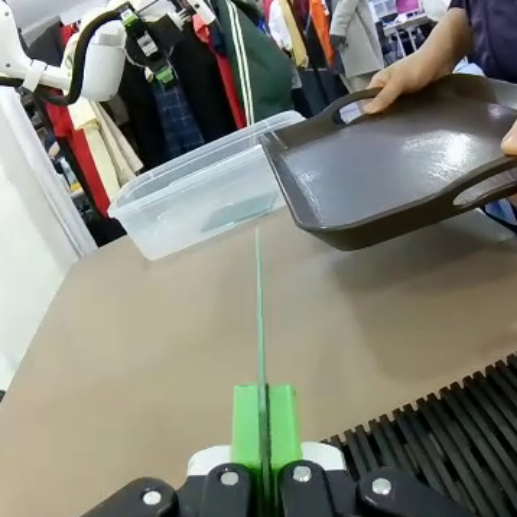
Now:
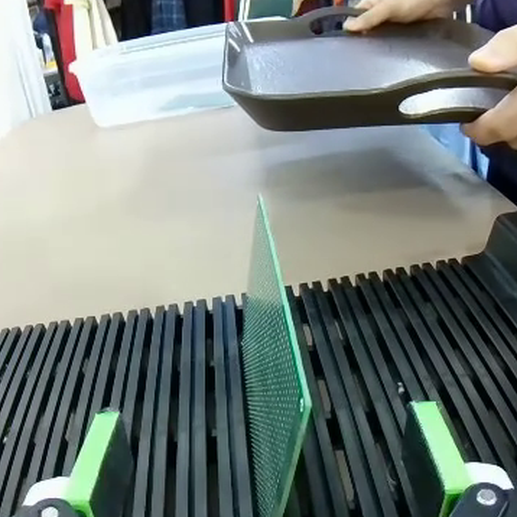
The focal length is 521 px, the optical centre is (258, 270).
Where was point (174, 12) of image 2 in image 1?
[181, 114]
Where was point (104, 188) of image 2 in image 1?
[177, 332]
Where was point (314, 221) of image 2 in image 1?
[383, 332]
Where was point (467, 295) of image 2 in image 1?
out of view
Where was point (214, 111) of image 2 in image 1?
[256, 221]
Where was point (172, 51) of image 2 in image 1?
[201, 176]
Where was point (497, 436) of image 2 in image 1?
out of view
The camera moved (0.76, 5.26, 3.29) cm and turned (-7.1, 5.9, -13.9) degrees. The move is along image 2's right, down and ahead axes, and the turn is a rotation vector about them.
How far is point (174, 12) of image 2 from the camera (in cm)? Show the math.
In image 1: (181, 114)
Lens distortion: too large to triangulate
Estimated depth ≈ 165.7 cm
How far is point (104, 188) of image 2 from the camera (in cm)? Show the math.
In image 1: (177, 332)
Lens distortion: too large to triangulate
Estimated depth ≈ 51.0 cm
